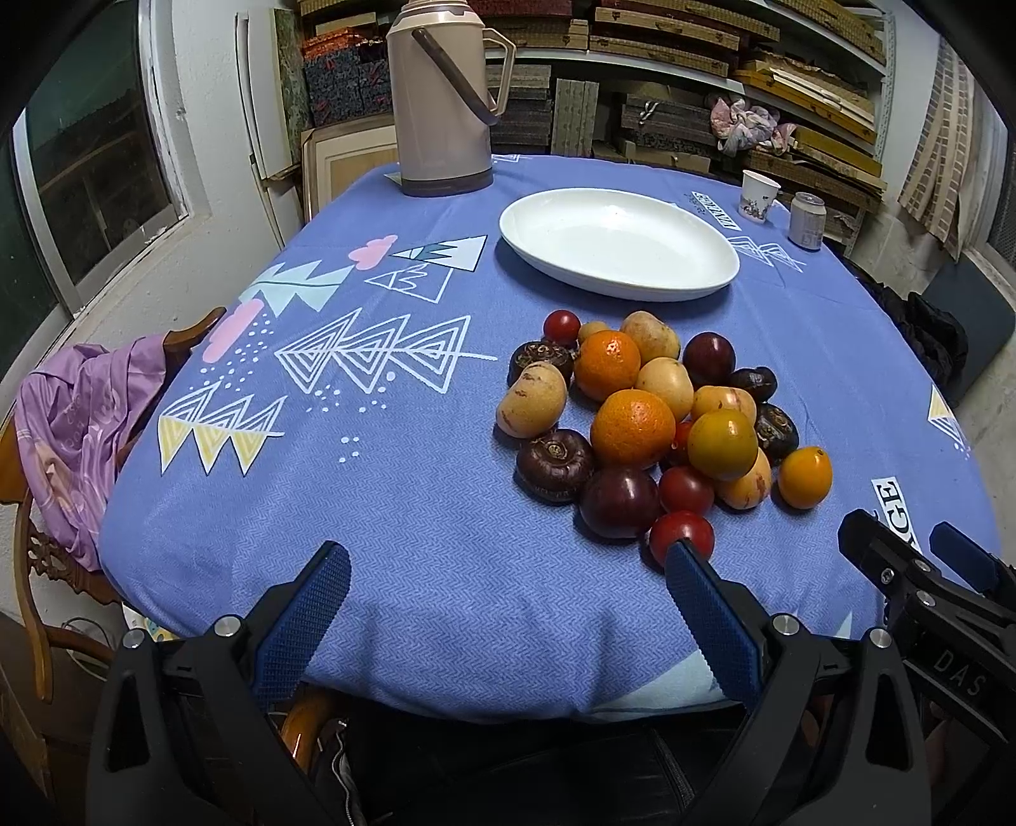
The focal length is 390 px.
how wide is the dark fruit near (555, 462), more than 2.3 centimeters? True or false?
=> True
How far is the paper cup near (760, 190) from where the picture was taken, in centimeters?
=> 46.6 centimeters
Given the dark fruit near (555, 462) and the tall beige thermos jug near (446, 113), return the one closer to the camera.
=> The dark fruit
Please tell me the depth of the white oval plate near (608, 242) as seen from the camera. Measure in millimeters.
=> 394 millimeters
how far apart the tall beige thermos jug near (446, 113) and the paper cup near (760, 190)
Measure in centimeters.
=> 52.3 centimeters
